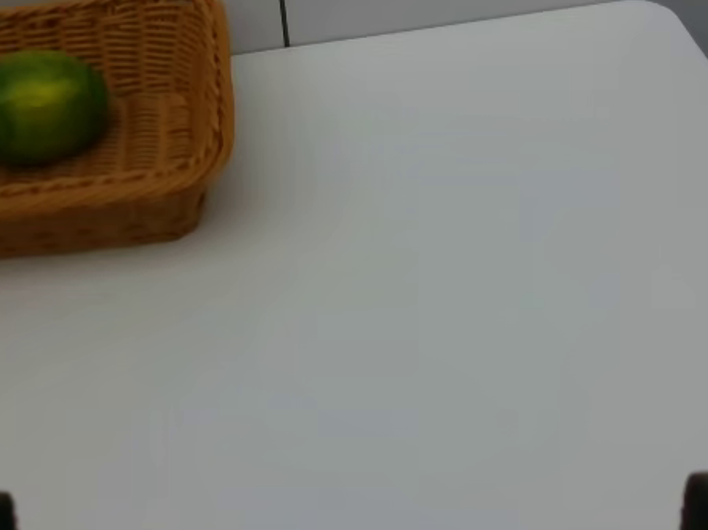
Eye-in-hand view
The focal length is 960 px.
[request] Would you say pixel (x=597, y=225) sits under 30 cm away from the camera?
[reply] No
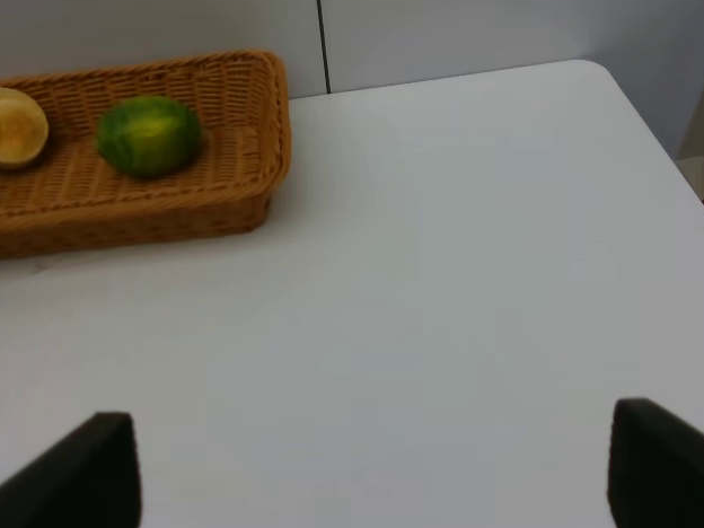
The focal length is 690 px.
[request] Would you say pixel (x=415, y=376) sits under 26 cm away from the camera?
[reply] No
